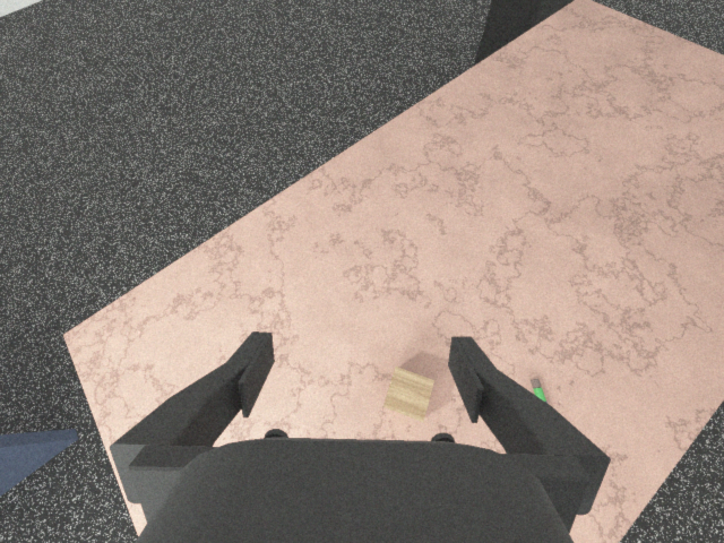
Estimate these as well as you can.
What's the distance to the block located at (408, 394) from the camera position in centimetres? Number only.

30.0

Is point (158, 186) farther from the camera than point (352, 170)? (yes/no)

Yes

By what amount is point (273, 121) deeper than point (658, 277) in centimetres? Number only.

150.5

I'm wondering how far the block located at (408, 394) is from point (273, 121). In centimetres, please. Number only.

200.3

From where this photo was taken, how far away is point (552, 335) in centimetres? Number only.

35.5

